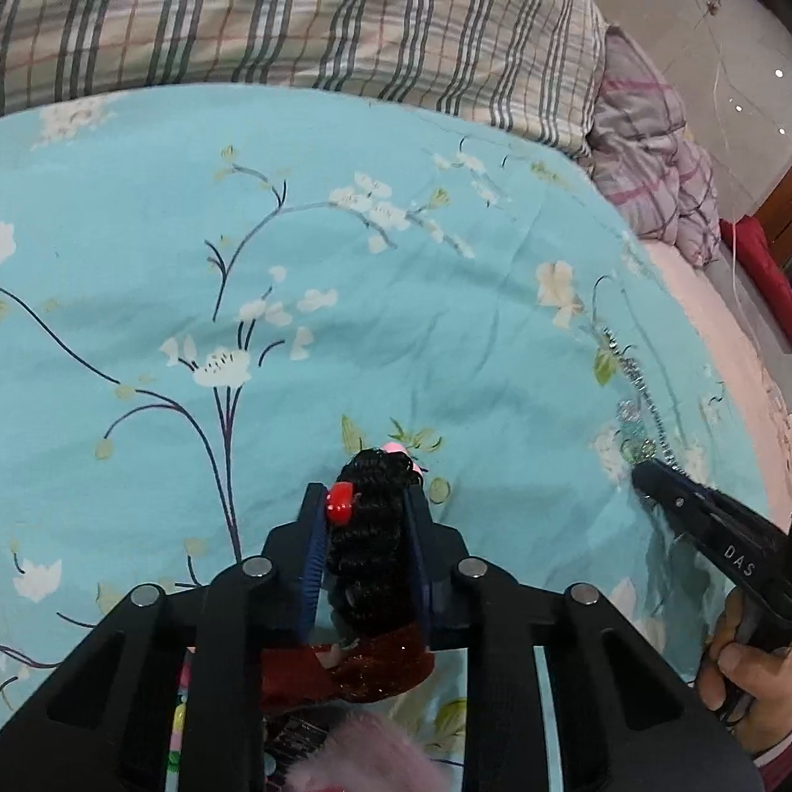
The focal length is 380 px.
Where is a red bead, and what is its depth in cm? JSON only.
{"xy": [342, 493], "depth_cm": 11.5}
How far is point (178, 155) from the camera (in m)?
0.170
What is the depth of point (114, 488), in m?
0.120
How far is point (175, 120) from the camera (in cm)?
17.7
